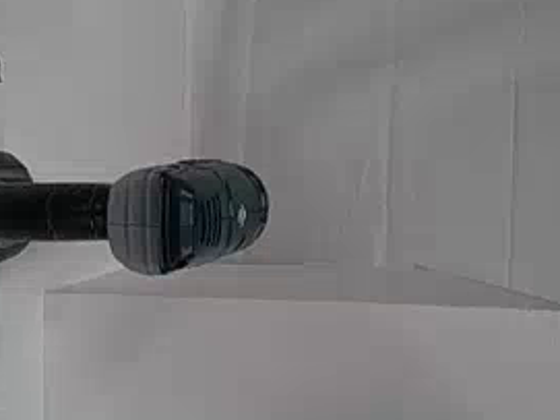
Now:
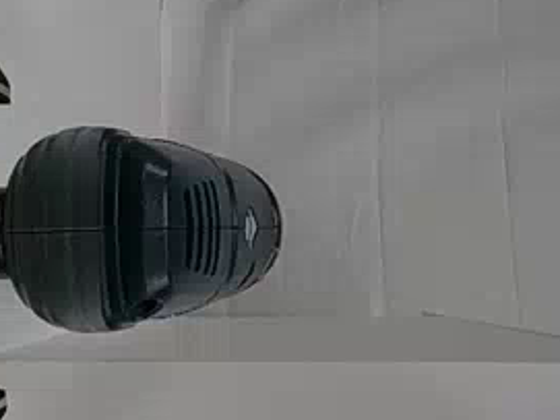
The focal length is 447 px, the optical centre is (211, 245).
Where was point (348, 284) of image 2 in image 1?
[353, 236]
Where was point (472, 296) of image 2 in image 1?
[467, 251]
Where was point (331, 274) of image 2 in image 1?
[338, 226]
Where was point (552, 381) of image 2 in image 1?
[475, 320]
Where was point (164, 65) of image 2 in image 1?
[188, 23]
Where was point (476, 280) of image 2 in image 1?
[472, 236]
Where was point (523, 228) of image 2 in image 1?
[522, 189]
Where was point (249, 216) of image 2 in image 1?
[241, 208]
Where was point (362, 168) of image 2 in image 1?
[373, 128]
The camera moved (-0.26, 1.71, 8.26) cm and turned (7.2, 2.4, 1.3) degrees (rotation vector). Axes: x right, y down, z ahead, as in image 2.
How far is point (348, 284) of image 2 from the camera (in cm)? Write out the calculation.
Match in image 1: (353, 236)
Lens distortion: small
Without the rotation = (353, 236) rotated by (-7.2, -2.4, -1.3) degrees = (334, 289)
Shift in x = 334 − 348 = -14 px
Pixels from centre = 334 − 211 = 123 px
Depth = (focal length × move right − pixels from centre × move ahead) ÷ shift = (447 × (-0.26) − 123 × 8.26) ÷ (-14) = (-116.22 − 1015.98) ÷ (-14) = -1132.2 ÷ (-14) = 80.9 cm
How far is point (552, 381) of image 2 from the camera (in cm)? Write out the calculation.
Match in image 1: (475, 320)
Lens distortion: small
Without the rotation = (475, 320) rotated by (-7.2, -2.4, -1.3) degrees = (460, 371)
Shift in x = 460 − 552 = -92 px
Pixels from centre = 460 − 211 = 249 px
Depth = (focal length × move right − pixels from centre × move ahead) ÷ shift = (447 × (-0.26) − 249 × 8.26) ÷ (-92) = (-116.22 − 2056.74) ÷ (-92) = -2172.96 ÷ (-92) = 23.6 cm
